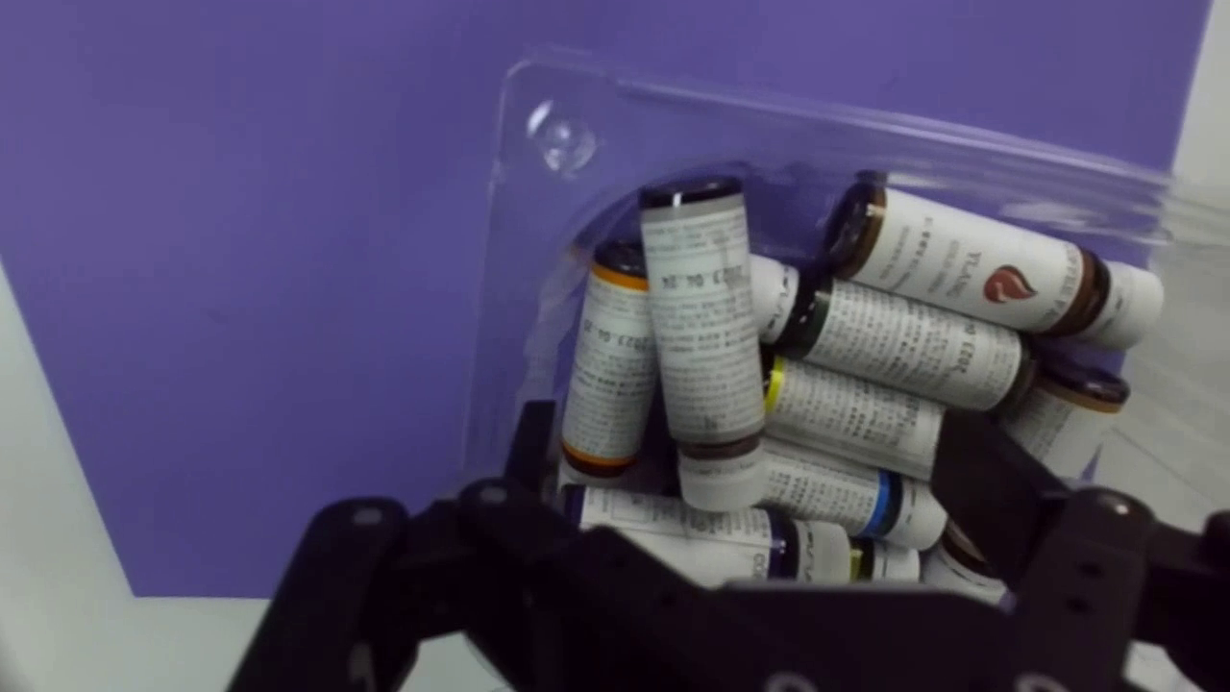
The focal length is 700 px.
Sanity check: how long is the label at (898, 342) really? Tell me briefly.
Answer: Around 4.9 cm long.
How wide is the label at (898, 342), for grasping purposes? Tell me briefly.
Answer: 2.2 cm wide.
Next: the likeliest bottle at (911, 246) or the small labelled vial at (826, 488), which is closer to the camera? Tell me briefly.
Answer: The likeliest bottle is closer.
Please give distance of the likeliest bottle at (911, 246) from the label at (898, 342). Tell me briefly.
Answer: Around 2.4 cm.
